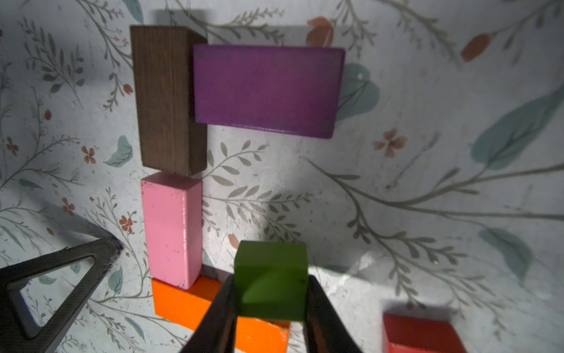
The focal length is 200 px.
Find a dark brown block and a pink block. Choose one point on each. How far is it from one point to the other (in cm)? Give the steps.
Dark brown block: pixel (165, 98), depth ≈ 8.9 cm
Pink block: pixel (170, 229), depth ≈ 10.8 cm
Difference in the image plane ≈ 6.0 cm
Depth difference = 10.8 - 8.9 = 1.9 cm
Total distance = √(difference in the image plane² + depth difference²) = √(6.0² + 1.9²) = 6.3 cm
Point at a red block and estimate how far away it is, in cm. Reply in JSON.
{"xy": [421, 332], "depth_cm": 9.1}
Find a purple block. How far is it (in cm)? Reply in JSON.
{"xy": [269, 90], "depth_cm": 7.5}
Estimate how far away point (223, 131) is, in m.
0.10
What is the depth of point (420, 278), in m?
0.09
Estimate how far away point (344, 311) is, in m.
0.11
